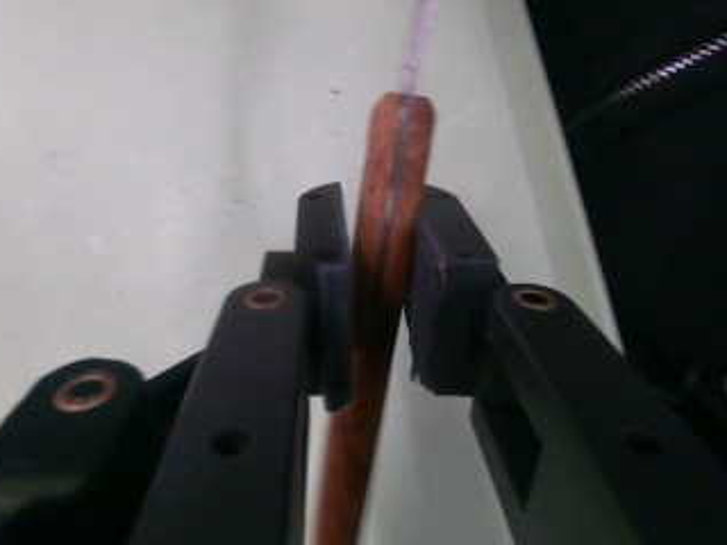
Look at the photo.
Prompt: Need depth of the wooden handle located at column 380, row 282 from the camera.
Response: ~9.3 centimeters.

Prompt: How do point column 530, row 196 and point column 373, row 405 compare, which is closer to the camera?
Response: Point column 373, row 405.

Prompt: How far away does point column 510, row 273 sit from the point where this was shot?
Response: ~16.5 centimeters.

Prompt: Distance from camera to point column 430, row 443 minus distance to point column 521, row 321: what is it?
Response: ~7.9 centimeters.

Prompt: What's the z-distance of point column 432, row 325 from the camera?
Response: ~8.4 centimeters.

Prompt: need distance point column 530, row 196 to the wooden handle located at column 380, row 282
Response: ~9.8 centimeters.

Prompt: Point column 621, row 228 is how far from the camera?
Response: ~17.0 centimeters.

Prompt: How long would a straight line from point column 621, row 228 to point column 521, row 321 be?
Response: ~11.8 centimeters.

